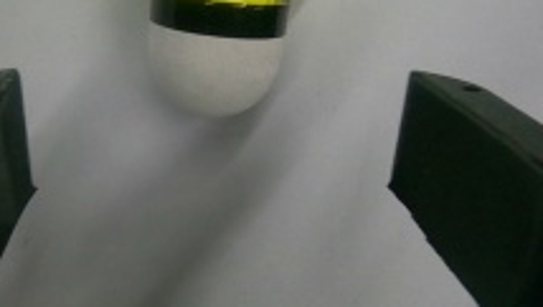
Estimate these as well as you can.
If I'm looking through this camera, how far away is the surface at x=260, y=21 in mm? Roughly is fine.
roughly 100 millimetres
Where along the depth axis is the surface at x=117, y=8, counting from the camera in mm? Roughly is fine.
roughly 116 millimetres
Is the surface at x=46, y=178 more distant from the camera than 73 millimetres? Reply YES or NO.
YES
Tell me how far into the scene the surface at x=526, y=46 sits, measured from the camera. Give it in mm. Roughly is fine.
roughly 153 millimetres
